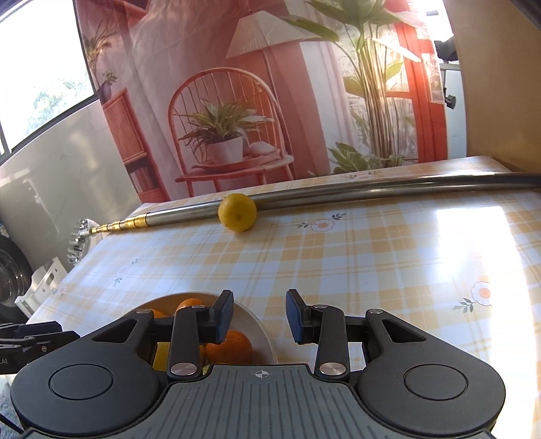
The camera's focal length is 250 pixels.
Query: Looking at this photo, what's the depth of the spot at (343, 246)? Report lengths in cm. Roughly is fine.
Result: Estimated at 28 centimetres.
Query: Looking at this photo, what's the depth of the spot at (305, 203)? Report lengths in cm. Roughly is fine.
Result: Estimated at 37 centimetres.
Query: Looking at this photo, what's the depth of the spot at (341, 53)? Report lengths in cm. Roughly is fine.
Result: Estimated at 52 centimetres.
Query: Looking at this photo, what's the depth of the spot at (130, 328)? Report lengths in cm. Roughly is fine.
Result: Estimated at 8 centimetres.
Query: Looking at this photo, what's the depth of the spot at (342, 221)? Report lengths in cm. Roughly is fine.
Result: Estimated at 32 centimetres.
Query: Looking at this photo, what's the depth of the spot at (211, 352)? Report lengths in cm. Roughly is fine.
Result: Estimated at 16 centimetres.
